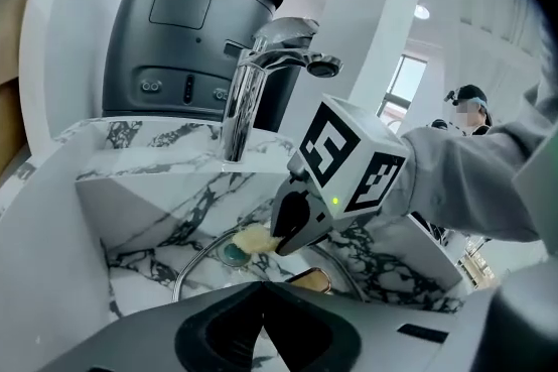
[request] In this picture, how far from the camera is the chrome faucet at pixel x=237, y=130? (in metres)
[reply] 0.195
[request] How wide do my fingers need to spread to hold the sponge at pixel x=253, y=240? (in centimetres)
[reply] 5.9
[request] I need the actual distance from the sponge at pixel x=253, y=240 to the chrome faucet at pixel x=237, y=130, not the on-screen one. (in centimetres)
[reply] 16.2
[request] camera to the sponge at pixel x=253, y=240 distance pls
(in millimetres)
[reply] 228
